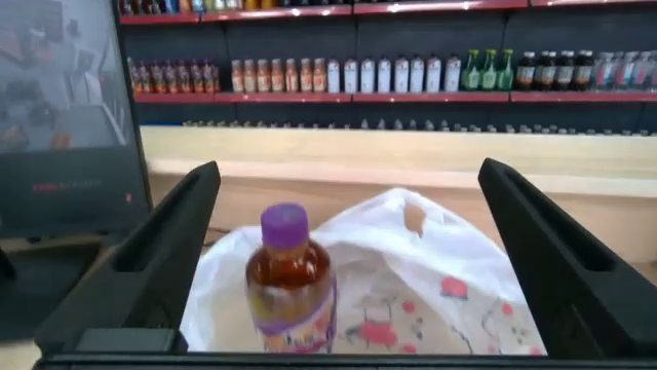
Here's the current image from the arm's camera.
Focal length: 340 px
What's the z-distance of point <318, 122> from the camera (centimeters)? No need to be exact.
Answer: 187 cm
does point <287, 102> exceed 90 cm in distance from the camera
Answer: yes
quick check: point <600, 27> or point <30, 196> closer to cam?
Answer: point <30, 196>
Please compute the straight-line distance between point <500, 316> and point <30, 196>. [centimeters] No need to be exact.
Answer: 55 cm
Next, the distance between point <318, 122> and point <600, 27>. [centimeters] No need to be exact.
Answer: 144 cm
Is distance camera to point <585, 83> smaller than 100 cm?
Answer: no
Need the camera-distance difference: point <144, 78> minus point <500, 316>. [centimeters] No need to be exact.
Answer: 142 cm
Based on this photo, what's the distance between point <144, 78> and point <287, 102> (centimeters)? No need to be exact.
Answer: 75 cm
